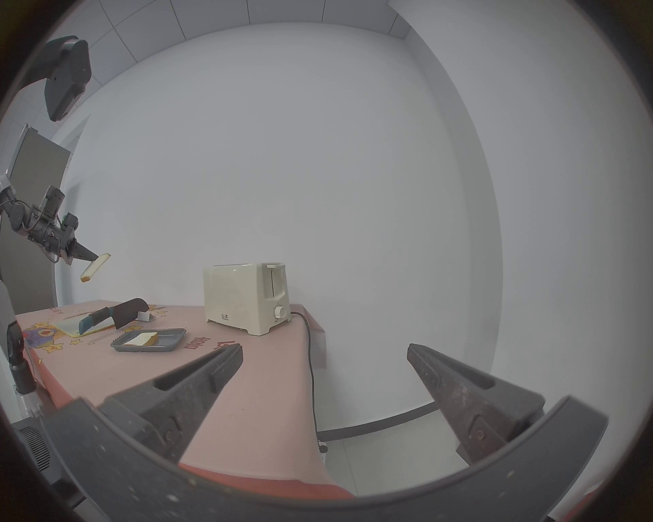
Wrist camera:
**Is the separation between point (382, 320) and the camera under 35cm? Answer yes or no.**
no

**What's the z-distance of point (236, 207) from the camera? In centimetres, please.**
64.6cm from the camera.

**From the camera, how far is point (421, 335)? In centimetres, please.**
It's roughly 73.7cm from the lens.

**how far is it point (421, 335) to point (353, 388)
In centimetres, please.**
My estimate is 40.2cm.

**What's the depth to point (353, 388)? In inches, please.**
27.6in or so.

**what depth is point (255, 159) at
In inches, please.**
Somewhere near 25.8in.

